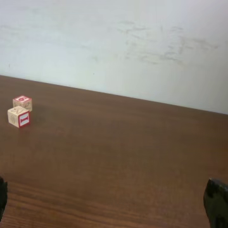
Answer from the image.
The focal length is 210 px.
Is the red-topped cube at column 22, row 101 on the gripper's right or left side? Going by the photo, left.
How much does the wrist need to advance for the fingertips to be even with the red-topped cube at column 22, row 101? Something like 13.8 inches.
